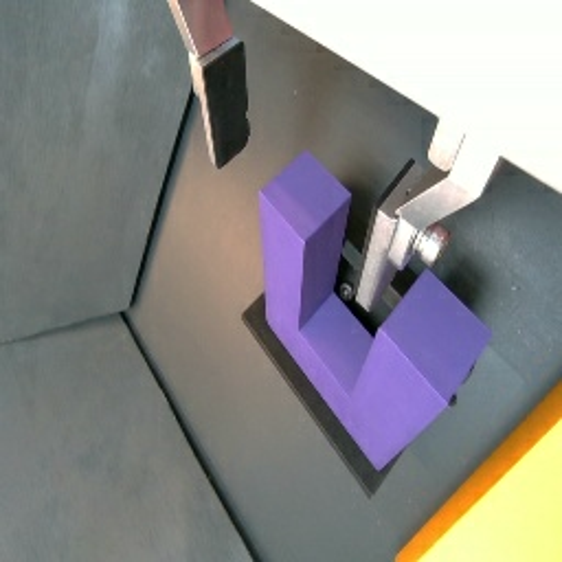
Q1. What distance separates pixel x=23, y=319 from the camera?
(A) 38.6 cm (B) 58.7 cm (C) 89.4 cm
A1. A

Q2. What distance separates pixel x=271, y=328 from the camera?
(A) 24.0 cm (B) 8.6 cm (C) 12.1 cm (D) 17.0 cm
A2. A

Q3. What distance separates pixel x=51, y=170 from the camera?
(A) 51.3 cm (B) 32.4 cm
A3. B

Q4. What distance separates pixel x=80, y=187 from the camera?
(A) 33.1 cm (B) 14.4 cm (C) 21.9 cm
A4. A

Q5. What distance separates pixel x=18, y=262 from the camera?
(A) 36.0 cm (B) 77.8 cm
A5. A

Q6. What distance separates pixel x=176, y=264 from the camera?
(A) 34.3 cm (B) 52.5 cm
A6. A

